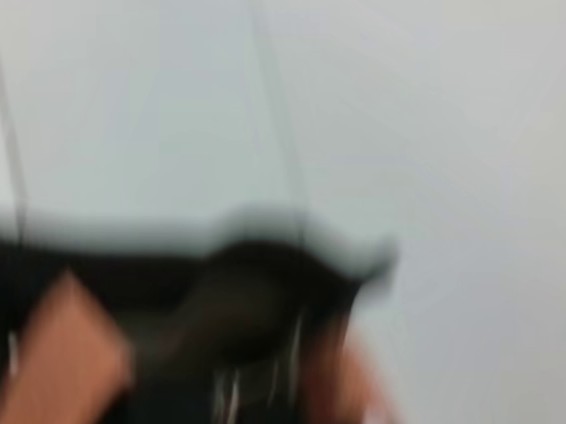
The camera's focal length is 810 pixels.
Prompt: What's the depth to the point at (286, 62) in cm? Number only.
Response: 58.0

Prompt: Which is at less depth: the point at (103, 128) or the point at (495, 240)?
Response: point at (495, 240)

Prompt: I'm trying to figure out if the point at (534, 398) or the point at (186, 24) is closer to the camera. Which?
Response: point at (534, 398)

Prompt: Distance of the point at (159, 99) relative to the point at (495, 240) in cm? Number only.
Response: 32.2

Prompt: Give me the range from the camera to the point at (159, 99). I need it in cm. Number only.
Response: 66.5

